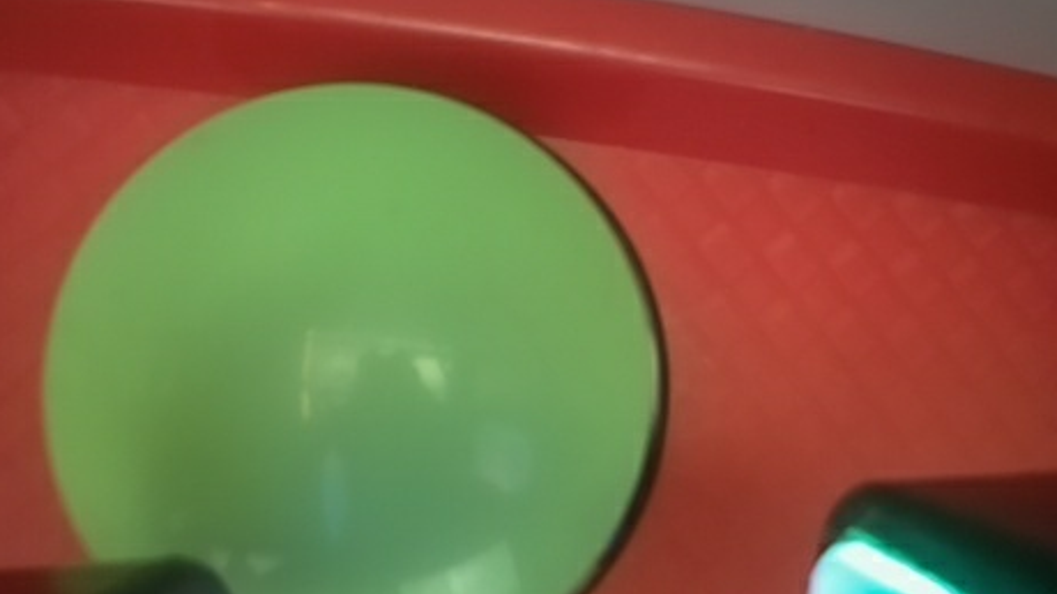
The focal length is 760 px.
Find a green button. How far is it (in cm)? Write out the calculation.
Position in the image: (355, 378)
Endpoints: (111, 201), (604, 559)
Apparent size = √((604 − 111)² + (559 − 201)²) = 609 px
Physical size ≈ 7.0 cm
Distance = focal length × physical size ÷ apparent size = 760 × 7.0 ÷ 609 = 8.7 cm
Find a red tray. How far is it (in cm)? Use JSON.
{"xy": [903, 247], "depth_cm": 12.9}
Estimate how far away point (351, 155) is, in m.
0.087
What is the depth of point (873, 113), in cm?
11.6
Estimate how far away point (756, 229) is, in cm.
12.6
